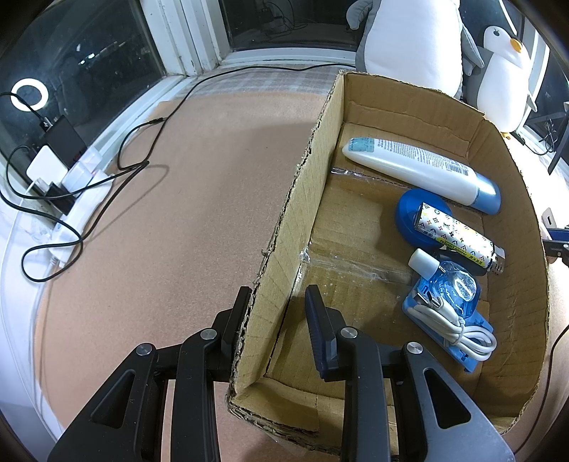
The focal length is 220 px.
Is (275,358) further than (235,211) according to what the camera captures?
No

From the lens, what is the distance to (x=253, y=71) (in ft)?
1.08

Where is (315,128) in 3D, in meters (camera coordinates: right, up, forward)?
(0.021, 0.063, 0.114)

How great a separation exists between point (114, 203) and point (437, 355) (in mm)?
333

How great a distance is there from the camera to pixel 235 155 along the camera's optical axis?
204mm

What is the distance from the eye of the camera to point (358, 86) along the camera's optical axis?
169 millimetres

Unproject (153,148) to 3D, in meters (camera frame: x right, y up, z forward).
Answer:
(-0.168, 0.117, 0.237)

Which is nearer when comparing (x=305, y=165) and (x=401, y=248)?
(x=305, y=165)

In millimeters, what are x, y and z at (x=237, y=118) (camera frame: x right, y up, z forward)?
(-53, 147, 239)

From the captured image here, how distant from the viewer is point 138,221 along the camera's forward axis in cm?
18.1

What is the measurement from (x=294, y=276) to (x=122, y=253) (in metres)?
0.16

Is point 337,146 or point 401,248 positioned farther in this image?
point 337,146

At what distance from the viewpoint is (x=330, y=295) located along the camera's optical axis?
12.9 centimetres

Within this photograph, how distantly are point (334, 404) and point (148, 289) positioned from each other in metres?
0.15

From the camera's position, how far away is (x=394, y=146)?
0.464ft

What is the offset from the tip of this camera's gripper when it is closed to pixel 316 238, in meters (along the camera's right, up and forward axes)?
(0.025, 0.033, 0.018)

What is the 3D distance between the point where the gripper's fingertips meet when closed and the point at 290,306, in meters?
0.01

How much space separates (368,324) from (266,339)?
0.207ft

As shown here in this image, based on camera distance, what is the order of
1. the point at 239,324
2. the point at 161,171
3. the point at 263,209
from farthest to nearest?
1. the point at 161,171
2. the point at 263,209
3. the point at 239,324

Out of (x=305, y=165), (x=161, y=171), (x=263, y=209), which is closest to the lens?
(x=305, y=165)

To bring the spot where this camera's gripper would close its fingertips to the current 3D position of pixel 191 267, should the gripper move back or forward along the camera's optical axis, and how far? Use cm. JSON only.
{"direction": "forward", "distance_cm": 2.3}

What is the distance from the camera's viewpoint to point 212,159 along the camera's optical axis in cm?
20.6

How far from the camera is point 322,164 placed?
0.467ft

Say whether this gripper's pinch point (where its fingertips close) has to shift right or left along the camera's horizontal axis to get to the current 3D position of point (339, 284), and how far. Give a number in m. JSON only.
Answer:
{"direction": "right", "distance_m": 0.038}

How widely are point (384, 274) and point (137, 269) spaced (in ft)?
0.64

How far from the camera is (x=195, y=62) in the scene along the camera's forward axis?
0.34m

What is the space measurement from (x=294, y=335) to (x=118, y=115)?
44.4 cm
